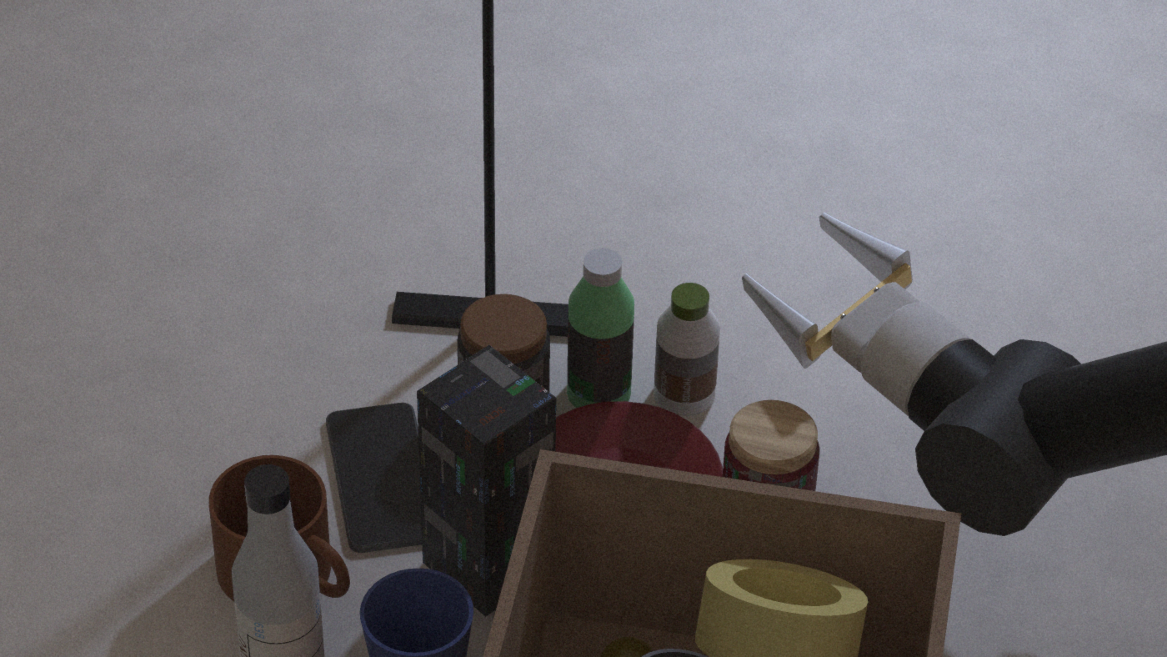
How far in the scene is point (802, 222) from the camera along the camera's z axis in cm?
247.1

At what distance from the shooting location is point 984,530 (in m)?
2.07

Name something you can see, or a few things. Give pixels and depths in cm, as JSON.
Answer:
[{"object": "phone", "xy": [378, 475], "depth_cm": 224.4}]

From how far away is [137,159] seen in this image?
8.249 ft

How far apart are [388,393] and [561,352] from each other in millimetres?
147

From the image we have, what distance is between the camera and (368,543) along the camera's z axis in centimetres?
219.5

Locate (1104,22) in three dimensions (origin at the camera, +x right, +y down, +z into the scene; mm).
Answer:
(484, -283, 2672)

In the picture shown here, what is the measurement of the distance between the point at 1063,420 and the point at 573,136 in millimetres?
682

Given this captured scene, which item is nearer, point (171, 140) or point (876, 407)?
point (876, 407)

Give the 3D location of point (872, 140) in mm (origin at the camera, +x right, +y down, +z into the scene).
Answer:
(256, -166, 2549)

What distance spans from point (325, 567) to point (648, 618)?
0.25 m

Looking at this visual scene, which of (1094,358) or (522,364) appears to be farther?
(1094,358)

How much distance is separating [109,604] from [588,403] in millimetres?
412

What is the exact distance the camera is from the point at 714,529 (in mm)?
2055

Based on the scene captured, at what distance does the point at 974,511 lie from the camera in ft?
6.78

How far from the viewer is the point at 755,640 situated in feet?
6.35

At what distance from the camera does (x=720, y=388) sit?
2329 mm
